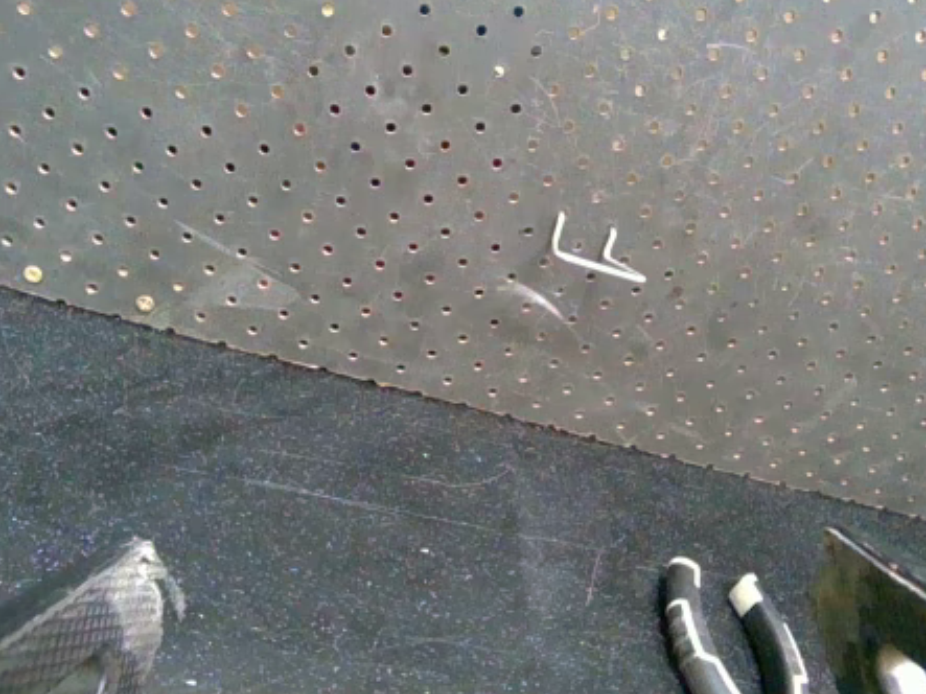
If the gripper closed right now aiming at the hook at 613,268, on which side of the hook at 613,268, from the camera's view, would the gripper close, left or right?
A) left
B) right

A

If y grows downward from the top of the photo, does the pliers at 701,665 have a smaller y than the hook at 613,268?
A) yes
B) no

B

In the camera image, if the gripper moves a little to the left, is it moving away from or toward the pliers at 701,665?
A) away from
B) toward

A

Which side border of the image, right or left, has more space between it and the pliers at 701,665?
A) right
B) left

B

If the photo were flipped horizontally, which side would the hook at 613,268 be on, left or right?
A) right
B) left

B

